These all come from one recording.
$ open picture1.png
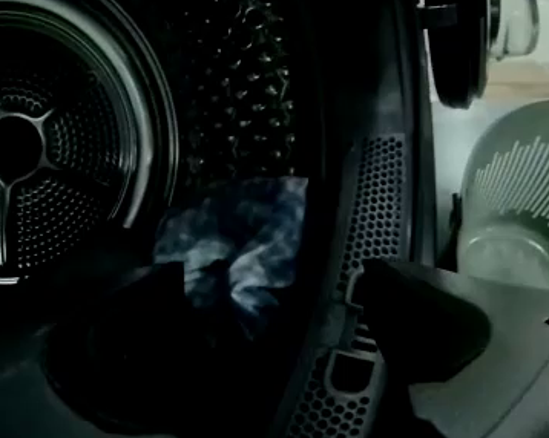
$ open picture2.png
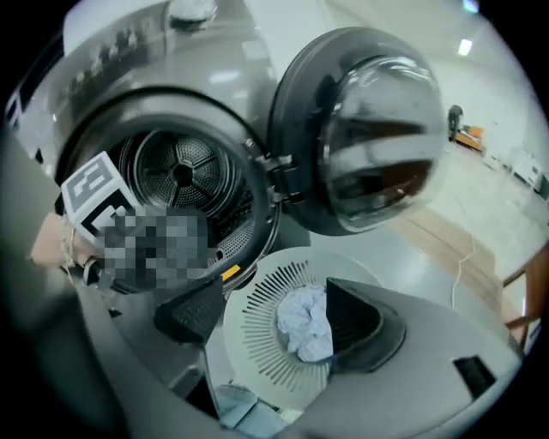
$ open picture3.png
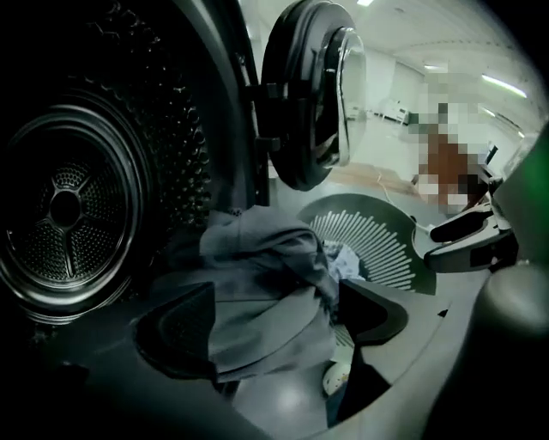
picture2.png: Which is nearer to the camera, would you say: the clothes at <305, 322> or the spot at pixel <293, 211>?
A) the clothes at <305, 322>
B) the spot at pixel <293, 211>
B) the spot at pixel <293, 211>

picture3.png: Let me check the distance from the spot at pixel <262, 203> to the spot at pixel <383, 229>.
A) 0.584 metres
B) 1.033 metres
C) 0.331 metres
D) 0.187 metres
C) 0.331 metres

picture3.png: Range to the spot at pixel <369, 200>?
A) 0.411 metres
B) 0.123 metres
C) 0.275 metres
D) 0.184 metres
C) 0.275 metres

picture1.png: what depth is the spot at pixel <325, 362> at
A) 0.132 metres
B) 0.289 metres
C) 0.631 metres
A) 0.132 metres

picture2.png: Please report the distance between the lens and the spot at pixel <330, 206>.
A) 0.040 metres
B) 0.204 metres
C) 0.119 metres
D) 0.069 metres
B) 0.204 metres

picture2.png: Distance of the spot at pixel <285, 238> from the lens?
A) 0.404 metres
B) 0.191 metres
A) 0.404 metres

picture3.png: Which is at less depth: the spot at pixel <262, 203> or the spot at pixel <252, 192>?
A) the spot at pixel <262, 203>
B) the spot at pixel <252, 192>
B) the spot at pixel <252, 192>

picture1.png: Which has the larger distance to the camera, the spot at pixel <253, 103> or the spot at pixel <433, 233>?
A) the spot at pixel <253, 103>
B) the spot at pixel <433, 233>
A) the spot at pixel <253, 103>

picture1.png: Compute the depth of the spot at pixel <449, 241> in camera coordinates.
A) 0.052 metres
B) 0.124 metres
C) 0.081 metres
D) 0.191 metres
D) 0.191 metres

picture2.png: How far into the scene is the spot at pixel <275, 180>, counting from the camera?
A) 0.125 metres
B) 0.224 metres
B) 0.224 metres

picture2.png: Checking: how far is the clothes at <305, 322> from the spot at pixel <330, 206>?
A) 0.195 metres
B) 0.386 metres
B) 0.386 metres

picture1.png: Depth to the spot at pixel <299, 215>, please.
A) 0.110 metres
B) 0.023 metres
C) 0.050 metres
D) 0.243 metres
D) 0.243 metres

